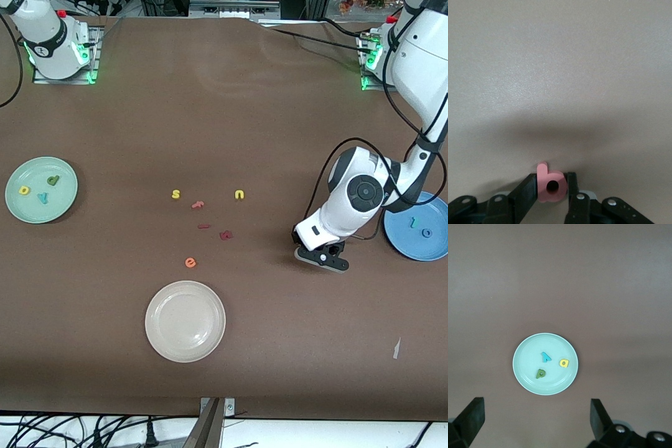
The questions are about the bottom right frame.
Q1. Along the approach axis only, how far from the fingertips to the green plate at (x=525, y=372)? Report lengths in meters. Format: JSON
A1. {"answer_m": 0.400}

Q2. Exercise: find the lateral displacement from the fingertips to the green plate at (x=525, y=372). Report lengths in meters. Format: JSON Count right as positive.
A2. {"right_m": -0.067}

